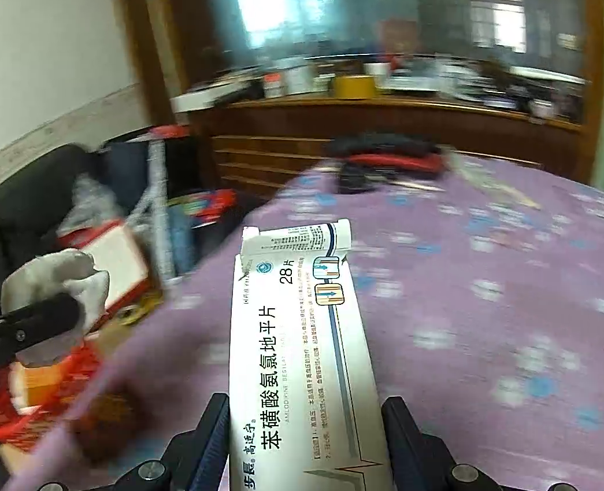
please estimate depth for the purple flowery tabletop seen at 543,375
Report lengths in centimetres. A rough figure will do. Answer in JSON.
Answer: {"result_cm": 23}
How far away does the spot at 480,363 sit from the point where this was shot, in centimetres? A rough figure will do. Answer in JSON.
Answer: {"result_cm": 25}
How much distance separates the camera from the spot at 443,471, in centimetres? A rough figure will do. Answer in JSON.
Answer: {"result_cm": 7}
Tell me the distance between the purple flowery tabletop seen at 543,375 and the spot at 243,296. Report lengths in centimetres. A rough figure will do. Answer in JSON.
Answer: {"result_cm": 25}
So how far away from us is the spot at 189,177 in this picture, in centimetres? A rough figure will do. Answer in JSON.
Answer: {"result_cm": 125}
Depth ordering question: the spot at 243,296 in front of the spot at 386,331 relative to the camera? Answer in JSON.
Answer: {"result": true}
